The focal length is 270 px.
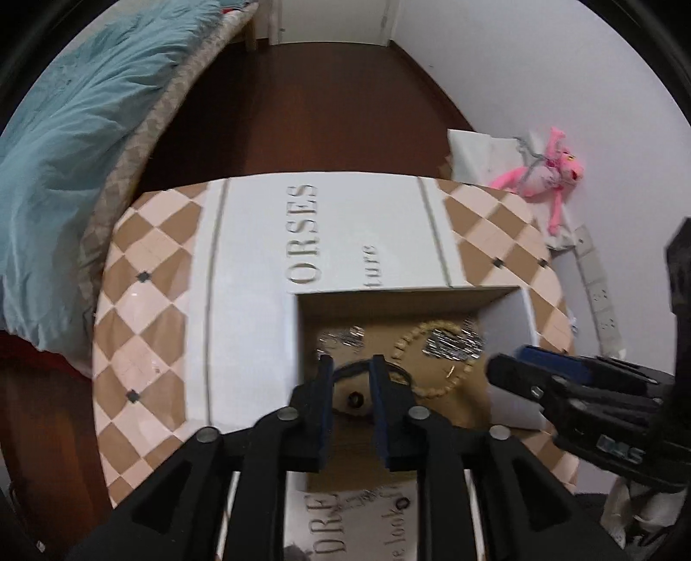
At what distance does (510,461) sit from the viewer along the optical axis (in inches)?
1.94

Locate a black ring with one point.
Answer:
(403, 502)

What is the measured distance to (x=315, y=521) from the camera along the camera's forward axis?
163 mm

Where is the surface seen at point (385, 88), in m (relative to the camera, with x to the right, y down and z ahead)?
(0.207, -1.126, 1.121)

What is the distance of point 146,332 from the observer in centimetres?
19.7

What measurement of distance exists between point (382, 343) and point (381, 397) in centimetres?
13.3

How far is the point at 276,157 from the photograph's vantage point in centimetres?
85.2

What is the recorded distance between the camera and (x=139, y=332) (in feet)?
0.641

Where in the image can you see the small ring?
(354, 399)

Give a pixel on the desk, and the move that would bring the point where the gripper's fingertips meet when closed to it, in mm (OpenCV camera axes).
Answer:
[146,302], offset (-197, -26, 76)

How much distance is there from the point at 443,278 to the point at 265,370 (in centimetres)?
18.5

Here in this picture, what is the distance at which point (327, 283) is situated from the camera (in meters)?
0.235

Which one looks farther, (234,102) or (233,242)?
(234,102)

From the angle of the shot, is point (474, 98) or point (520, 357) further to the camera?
point (474, 98)

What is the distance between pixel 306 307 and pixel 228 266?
10.3cm

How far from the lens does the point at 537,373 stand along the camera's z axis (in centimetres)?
10.6

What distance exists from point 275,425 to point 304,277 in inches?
6.86

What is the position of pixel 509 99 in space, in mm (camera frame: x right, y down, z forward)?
(627, -749, 666)

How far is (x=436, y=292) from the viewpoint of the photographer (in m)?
0.175

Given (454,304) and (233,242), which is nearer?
(454,304)
